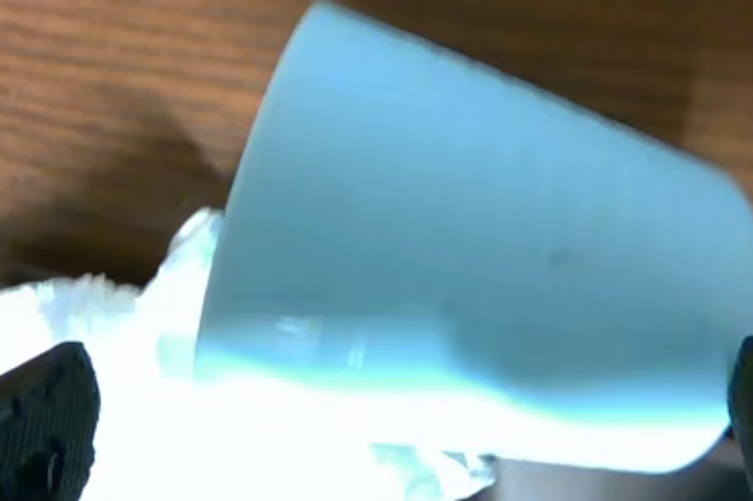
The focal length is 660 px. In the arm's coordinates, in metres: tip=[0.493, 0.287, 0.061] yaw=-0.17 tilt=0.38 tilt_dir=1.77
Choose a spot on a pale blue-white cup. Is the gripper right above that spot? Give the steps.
Pale blue-white cup: pixel (488, 284)
Going straight down, the gripper lands at: (397, 397)
Offset right in the picture ~ 0.012 m
Offset up in the picture ~ 0.017 m
Picture right, in the arm's axes = (cos(yaw), sin(yaw)) = (cos(-0.17), sin(-0.17)) = (0.986, -0.169)
Picture up, in the arm's axes = (-sin(yaw), cos(yaw)) = (0.169, 0.986)
Move = offset right * picture right + offset up * picture up = 0.012 * (0.986, -0.169) + 0.017 * (0.169, 0.986) = (0.015, 0.015) m
Target = tip + move = (0.493, 0.287) + (0.015, 0.015) = (0.508, 0.302) m
Distance to move = sqrt(0.015**2 + 0.015**2) = 0.021 m
Lined up (within 0.02 m)? 0.021 >= 0.02, so no
